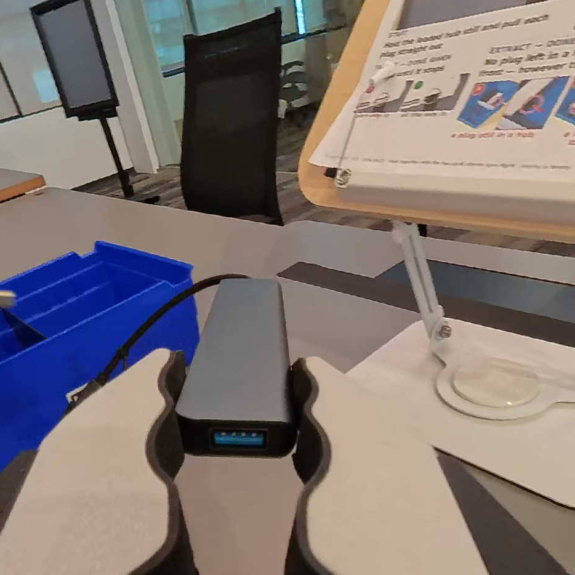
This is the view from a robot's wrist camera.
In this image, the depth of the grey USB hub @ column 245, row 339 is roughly 6.0 inches.
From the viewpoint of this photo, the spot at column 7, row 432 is 15.3 inches away.
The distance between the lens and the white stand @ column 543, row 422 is 14.5 inches.
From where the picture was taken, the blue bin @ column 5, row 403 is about 15.0 inches away.
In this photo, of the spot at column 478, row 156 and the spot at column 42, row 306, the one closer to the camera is the spot at column 478, row 156.
